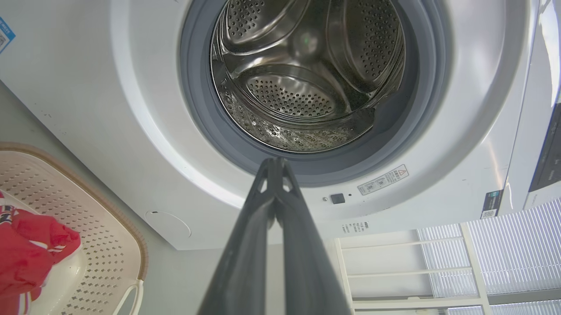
The basket at (104, 245) has a depth from the camera of 37.7 centimetres.
Between the drum at (307, 75) and pixel (217, 127), the one lying at greater depth is the drum at (307, 75).
Checking pixel (199, 133) against pixel (295, 123), the farther from the camera turns out to be pixel (295, 123).
From the viewpoint of this photo, pixel (110, 55) is 27.1 centimetres away.
In this image, the depth of pixel (89, 135) is roughly 36.2 centimetres.
The camera sees pixel (311, 19) at a depth of 55.0 centimetres.
